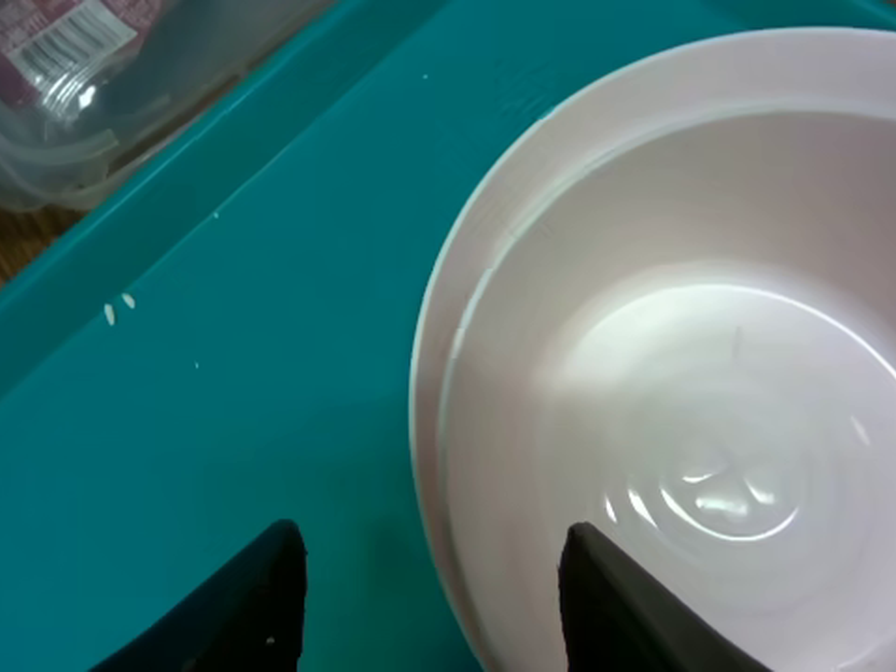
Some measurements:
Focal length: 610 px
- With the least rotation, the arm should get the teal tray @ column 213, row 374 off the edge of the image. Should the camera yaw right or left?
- right
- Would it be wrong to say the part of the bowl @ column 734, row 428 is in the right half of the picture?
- no
